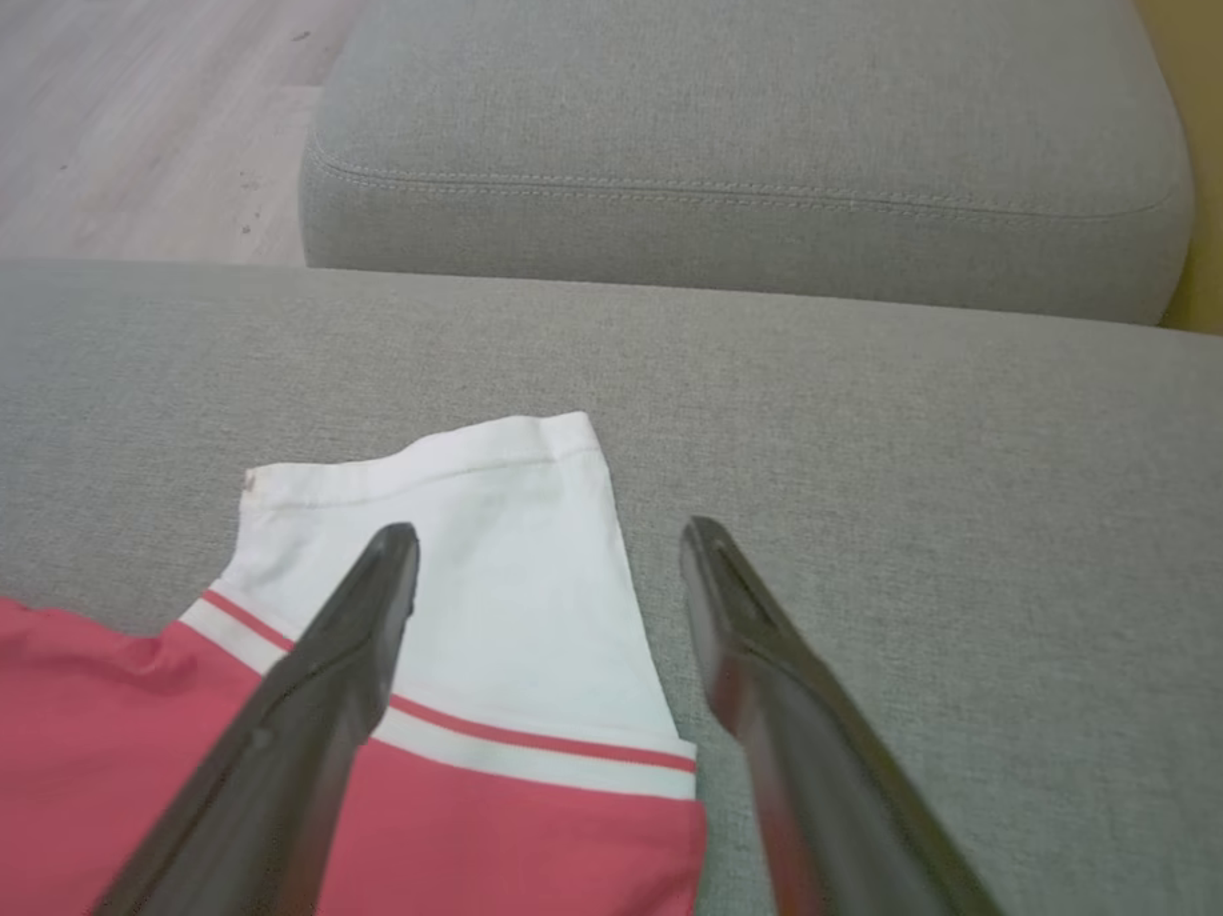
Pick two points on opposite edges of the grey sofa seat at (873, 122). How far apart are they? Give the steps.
Physical span ≈ 51.8 cm
Endpoints: (327, 85), (1182, 143)
Span in the image = √((1182 − 327)² + (143 − 85)²) = 857 px
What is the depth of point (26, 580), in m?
0.23
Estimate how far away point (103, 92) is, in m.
1.12
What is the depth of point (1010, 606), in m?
0.20
